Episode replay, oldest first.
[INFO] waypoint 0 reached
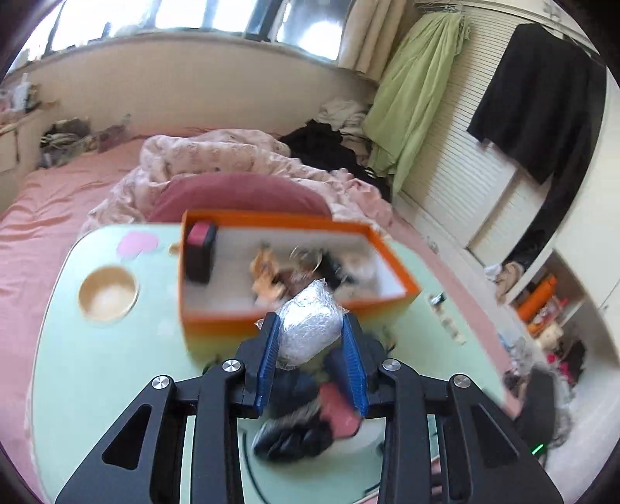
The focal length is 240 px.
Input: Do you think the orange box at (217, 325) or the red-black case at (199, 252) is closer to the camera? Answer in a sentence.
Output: Of the orange box at (217, 325) and the red-black case at (199, 252), the shallower in depth is the orange box.
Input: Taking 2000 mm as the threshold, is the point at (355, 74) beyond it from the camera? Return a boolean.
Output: false
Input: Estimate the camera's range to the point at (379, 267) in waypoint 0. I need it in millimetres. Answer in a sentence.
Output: The depth at the point at (379, 267) in waypoint 0 is 304 mm.
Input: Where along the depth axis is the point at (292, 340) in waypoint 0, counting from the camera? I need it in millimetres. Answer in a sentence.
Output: In camera coordinates, the point at (292, 340) in waypoint 0 has a depth of 114 mm.
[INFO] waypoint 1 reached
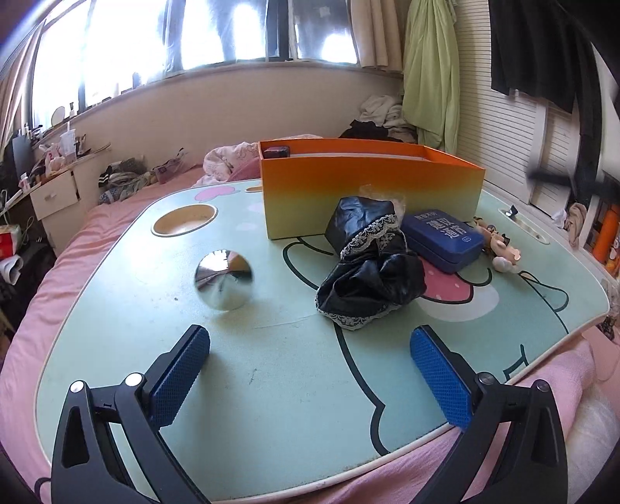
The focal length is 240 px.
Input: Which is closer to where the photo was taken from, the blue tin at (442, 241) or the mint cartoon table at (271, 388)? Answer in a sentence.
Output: Comparing the blue tin at (442, 241) and the mint cartoon table at (271, 388), the smaller distance from the camera belongs to the mint cartoon table.
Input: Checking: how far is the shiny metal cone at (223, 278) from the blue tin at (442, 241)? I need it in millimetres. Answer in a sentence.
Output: The Euclidean distance from the shiny metal cone at (223, 278) to the blue tin at (442, 241) measures 148 mm.
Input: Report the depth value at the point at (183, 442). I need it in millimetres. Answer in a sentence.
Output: The point at (183, 442) lies at roughly 66 mm from the camera.
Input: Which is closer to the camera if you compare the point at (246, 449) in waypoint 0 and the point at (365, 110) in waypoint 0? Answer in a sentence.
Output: Between the point at (246, 449) in waypoint 0 and the point at (365, 110) in waypoint 0, the one more in the foreground is the point at (246, 449) in waypoint 0.
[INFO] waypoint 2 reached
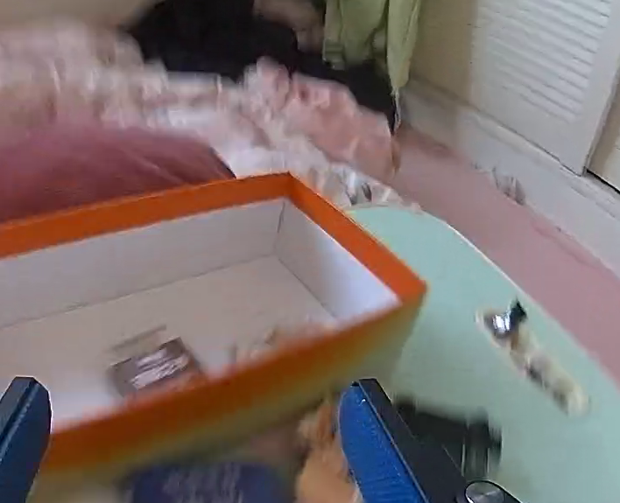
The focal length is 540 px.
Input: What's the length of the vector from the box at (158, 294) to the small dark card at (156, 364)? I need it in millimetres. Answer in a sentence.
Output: distance from the box at (158, 294) to the small dark card at (156, 364) is roughly 51 mm
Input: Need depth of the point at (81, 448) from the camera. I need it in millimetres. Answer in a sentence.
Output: Seen from the camera, the point at (81, 448) lies at a depth of 163 mm.
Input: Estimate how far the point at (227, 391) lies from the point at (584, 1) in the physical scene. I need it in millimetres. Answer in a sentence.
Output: A straight line from the point at (584, 1) to the point at (227, 391) would be 953 mm long.
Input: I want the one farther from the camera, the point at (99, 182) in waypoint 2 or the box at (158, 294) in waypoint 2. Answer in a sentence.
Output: Between the point at (99, 182) in waypoint 2 and the box at (158, 294) in waypoint 2, the greater distance from the camera belongs to the point at (99, 182) in waypoint 2.
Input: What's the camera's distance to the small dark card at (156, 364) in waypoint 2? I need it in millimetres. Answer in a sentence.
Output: The range from the camera to the small dark card at (156, 364) in waypoint 2 is 261 mm.
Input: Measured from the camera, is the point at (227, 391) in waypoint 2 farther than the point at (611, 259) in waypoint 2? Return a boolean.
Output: false
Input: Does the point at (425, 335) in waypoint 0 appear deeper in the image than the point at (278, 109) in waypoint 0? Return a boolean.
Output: false
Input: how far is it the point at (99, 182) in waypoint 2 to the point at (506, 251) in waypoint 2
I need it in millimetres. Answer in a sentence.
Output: The point at (99, 182) in waypoint 2 and the point at (506, 251) in waypoint 2 are 669 mm apart.
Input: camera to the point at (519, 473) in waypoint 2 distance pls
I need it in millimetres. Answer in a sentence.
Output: Relative to the camera, the point at (519, 473) in waypoint 2 sits at a depth of 257 mm.
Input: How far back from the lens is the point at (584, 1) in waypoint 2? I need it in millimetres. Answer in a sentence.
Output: The estimated depth of the point at (584, 1) in waypoint 2 from the camera is 806 mm.
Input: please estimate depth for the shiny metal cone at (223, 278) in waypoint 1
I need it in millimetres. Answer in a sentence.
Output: The depth at the shiny metal cone at (223, 278) in waypoint 1 is 117 mm.
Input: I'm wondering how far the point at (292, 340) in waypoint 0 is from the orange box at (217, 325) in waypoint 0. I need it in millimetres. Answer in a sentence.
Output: The distance separating the orange box at (217, 325) in waypoint 0 and the point at (292, 340) in waypoint 0 is roughly 69 mm.
